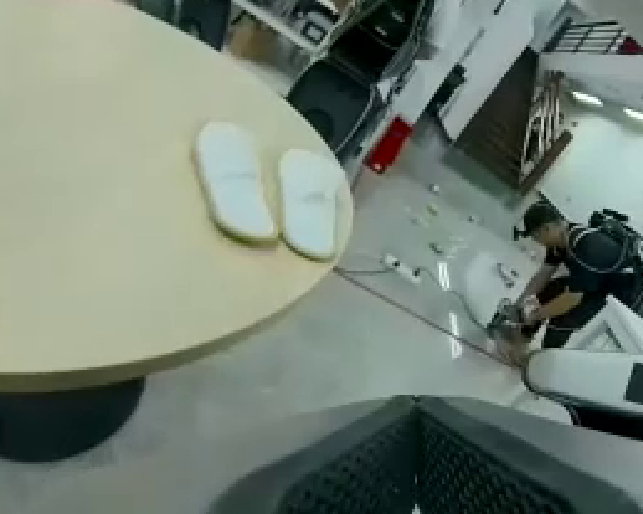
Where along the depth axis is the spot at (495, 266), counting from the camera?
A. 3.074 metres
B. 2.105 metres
A.
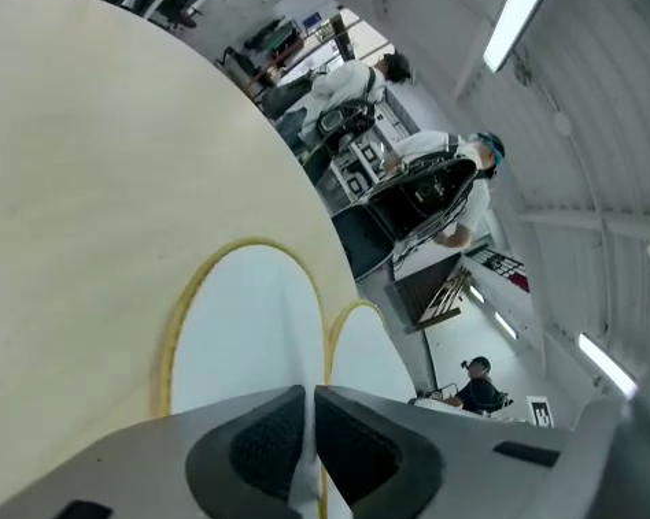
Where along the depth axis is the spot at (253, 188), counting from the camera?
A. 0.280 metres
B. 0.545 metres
A.
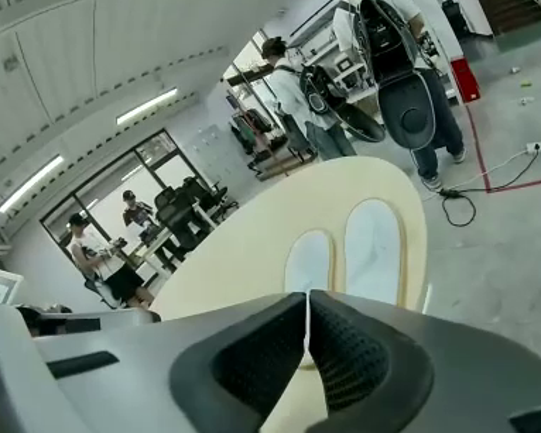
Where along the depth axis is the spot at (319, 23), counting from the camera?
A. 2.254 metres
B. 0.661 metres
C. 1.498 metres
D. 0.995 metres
A.
